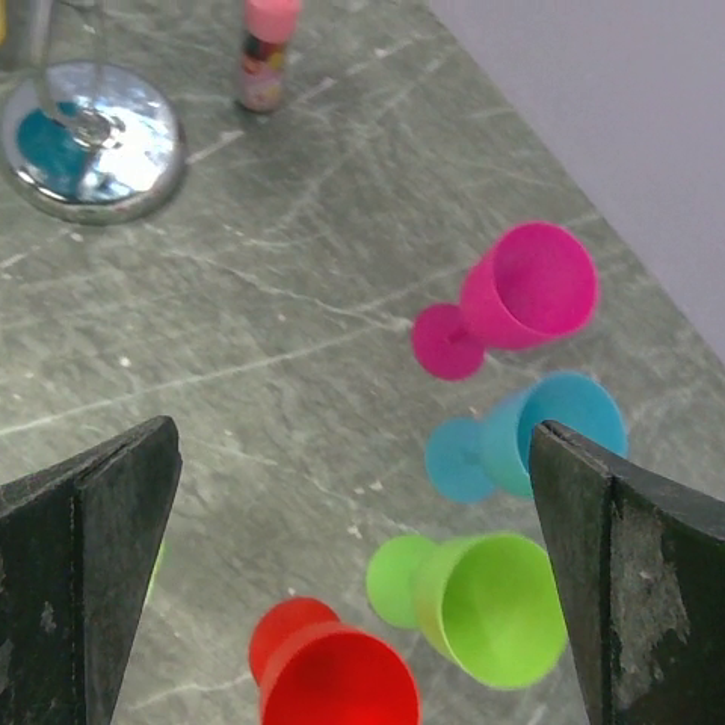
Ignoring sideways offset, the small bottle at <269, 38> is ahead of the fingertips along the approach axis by 0.408m.
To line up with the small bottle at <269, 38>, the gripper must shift left.
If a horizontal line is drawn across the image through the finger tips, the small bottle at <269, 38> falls above it.
